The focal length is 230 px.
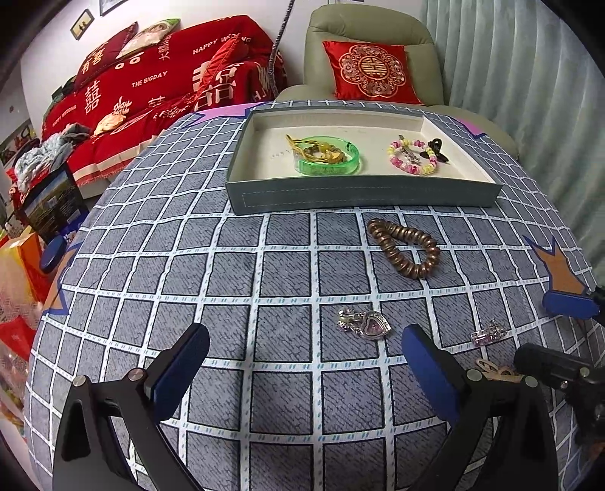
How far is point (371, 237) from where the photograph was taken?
18.2 cm

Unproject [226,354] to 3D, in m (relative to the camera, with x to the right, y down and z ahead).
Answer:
(-0.048, 0.058, 0.127)

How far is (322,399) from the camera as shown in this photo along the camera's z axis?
11.1cm

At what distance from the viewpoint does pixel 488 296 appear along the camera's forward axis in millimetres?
143

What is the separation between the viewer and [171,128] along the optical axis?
382 millimetres

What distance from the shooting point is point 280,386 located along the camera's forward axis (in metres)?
0.116

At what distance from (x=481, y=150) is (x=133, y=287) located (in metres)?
0.572

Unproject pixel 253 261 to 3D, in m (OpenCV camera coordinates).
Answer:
(-0.038, 0.002, 0.169)

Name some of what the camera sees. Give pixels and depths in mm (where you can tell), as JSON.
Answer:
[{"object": "round table", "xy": [159, 234], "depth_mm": 192}, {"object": "black clip", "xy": [435, 147], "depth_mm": 253}, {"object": "green armchair", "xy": [374, 34]}, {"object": "grey-green tray", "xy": [362, 193], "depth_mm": 190}, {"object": "brown coil bracelet", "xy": [404, 247]}, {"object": "silver heart pendant", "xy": [365, 323], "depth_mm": 138}]

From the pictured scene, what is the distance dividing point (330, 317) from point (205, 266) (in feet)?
0.327

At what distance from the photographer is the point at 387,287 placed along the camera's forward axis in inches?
6.00

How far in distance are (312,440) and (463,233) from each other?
0.688 feet

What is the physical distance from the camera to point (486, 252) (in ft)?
0.556

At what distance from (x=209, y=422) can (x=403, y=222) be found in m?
0.210

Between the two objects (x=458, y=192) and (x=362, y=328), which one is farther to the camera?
(x=458, y=192)

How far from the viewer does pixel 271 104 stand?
0.433 metres

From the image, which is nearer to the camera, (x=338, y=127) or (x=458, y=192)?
(x=458, y=192)
